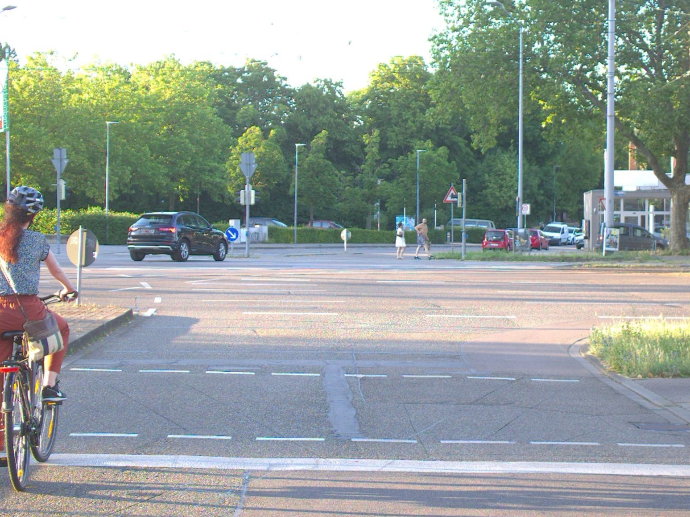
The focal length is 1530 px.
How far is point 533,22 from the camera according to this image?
6475cm

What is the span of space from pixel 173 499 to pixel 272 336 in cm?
1186

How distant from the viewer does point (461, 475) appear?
9899 mm

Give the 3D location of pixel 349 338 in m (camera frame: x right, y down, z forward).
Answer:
(0.07, 1.07, 20.66)

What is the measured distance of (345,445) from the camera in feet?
36.6

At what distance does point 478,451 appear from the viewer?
11.1 m

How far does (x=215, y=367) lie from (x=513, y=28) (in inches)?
2310

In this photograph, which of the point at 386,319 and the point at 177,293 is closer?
the point at 386,319

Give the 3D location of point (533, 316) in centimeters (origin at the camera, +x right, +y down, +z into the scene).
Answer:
(316, 97, 2555)

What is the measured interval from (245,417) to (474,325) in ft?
38.3

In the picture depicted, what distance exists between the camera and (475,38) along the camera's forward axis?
66.9 metres

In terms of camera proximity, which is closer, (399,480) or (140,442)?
(399,480)

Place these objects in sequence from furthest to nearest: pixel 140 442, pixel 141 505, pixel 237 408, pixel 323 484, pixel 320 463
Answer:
pixel 237 408 → pixel 140 442 → pixel 320 463 → pixel 323 484 → pixel 141 505

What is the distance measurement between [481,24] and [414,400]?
54.8m

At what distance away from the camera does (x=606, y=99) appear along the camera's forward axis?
70084 millimetres

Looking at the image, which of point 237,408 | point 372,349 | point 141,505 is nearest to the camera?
point 141,505

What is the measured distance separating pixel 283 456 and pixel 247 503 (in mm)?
1928

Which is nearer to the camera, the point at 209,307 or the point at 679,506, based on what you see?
the point at 679,506

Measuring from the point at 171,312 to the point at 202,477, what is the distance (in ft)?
51.5

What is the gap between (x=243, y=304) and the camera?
27.2m

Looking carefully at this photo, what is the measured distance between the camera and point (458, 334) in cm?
2182

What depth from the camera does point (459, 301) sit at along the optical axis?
28610mm

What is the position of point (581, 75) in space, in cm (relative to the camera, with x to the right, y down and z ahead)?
(1084, -832, 6982)
